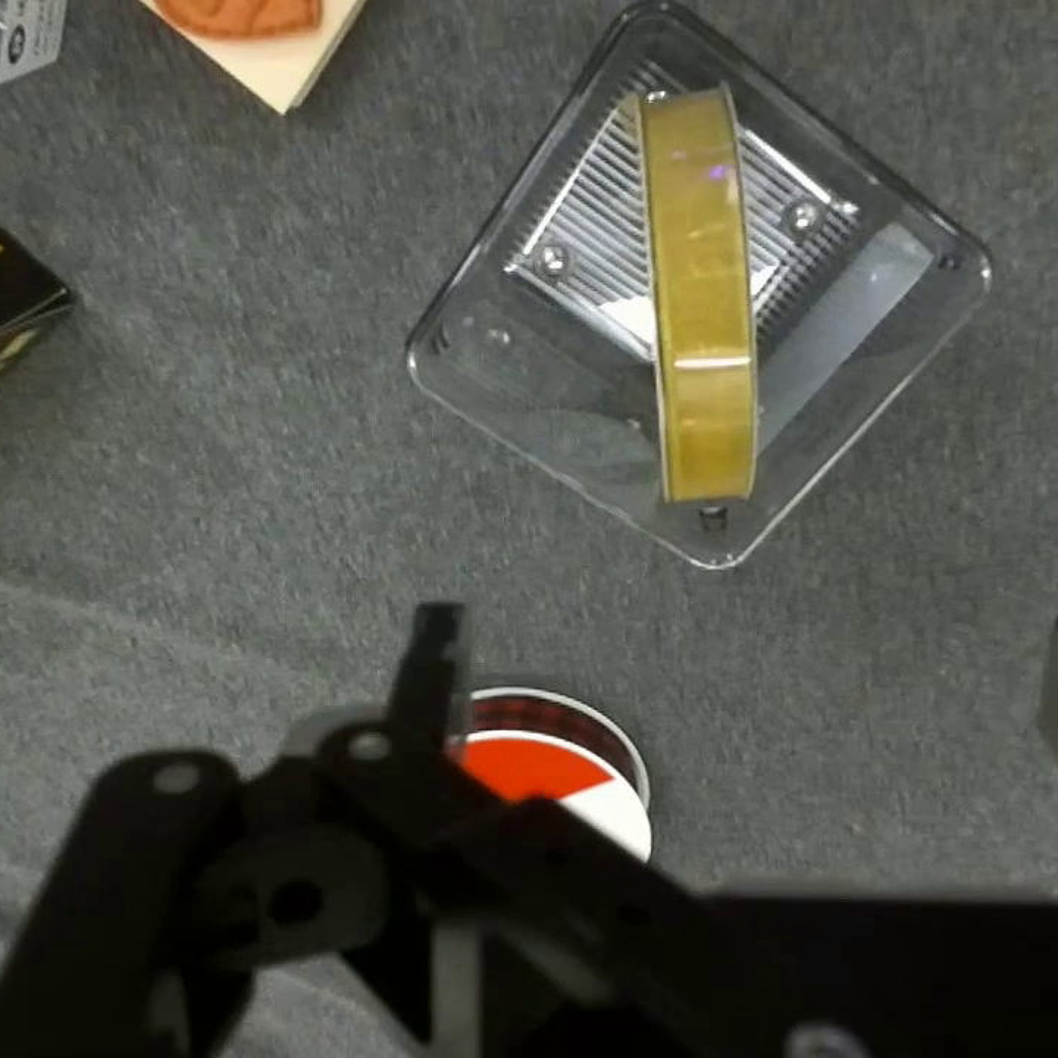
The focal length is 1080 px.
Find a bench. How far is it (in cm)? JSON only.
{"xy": [187, 485], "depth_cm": 36.8}
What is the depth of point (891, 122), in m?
0.291
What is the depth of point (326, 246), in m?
0.324
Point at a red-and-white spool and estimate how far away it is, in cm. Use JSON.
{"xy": [547, 766], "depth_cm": 38.6}
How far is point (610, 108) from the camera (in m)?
0.296
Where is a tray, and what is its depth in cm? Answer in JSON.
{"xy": [525, 384], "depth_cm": 33.8}
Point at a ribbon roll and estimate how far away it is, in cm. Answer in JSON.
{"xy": [706, 296], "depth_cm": 21.2}
